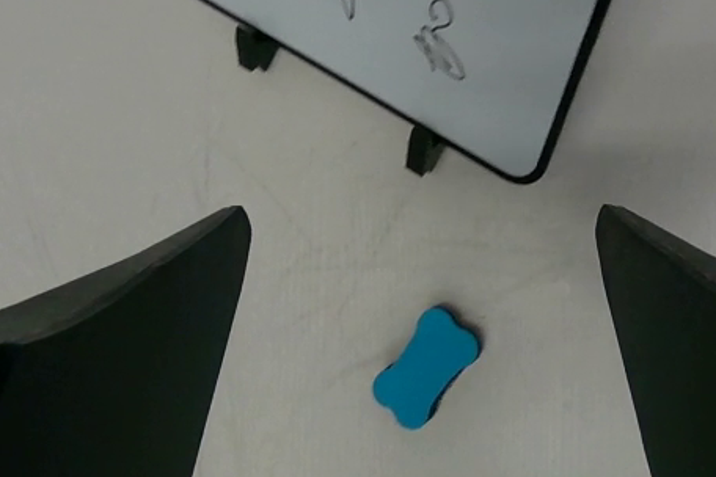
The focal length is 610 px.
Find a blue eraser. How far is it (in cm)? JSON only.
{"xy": [443, 347], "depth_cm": 36.3}
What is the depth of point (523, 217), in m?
0.369
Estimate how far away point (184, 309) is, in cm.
11.1
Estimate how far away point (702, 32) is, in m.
0.339
